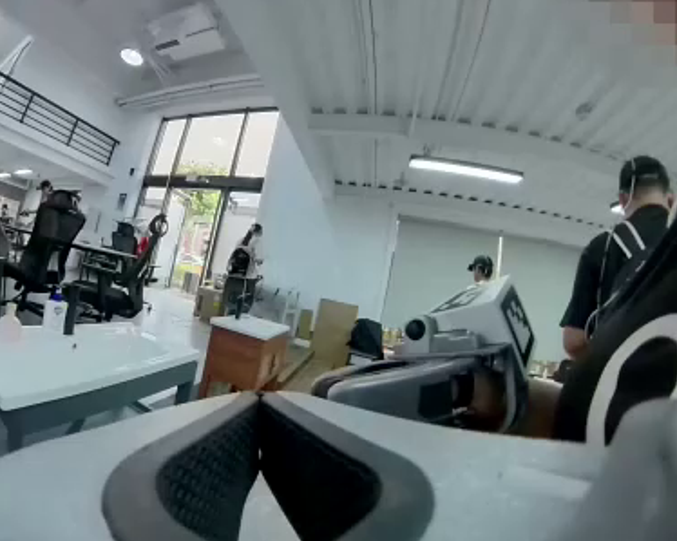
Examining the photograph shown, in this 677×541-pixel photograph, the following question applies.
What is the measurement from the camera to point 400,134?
258.5 centimetres

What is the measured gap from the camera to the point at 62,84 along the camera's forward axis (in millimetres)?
3230

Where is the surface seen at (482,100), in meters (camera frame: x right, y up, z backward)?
(1.336, 1.439, -2.165)

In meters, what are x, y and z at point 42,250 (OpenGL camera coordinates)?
(-2.104, 0.134, -1.234)

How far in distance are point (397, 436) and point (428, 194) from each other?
4959 mm

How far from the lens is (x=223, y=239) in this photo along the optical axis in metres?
5.218

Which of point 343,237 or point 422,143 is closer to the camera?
point 422,143

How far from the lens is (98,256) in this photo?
2050 millimetres

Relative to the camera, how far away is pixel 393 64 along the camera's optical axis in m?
1.910

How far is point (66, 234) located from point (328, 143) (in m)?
3.068

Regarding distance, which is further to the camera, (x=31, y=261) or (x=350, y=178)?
(x=350, y=178)

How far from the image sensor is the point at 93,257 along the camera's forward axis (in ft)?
6.405

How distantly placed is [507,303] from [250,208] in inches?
216.49

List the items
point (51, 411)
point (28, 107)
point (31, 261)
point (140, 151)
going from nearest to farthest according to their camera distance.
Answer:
point (51, 411)
point (31, 261)
point (28, 107)
point (140, 151)

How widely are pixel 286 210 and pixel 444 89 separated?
322.1cm

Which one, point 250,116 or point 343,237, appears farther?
point 250,116

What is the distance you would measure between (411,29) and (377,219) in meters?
3.174

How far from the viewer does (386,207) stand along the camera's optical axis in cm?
464.4

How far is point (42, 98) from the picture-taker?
9.494 feet

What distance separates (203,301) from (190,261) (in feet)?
5.988

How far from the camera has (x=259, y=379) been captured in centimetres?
167.6

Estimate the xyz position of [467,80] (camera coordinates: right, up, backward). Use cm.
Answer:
(111.7, 147.3, -194.2)

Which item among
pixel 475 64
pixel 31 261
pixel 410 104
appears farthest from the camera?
pixel 410 104
